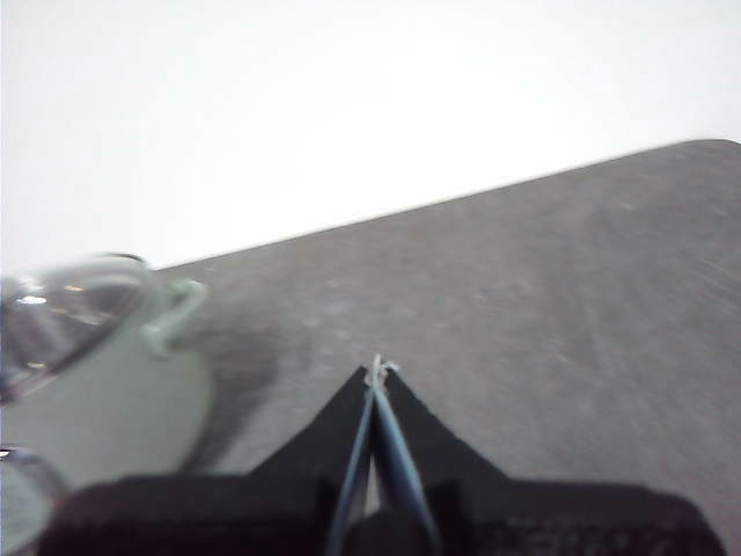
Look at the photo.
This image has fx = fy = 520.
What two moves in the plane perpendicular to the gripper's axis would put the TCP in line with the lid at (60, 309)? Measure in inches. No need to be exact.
left: 10 in; down: 4 in

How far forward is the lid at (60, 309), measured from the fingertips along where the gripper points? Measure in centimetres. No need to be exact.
approx. 28 cm

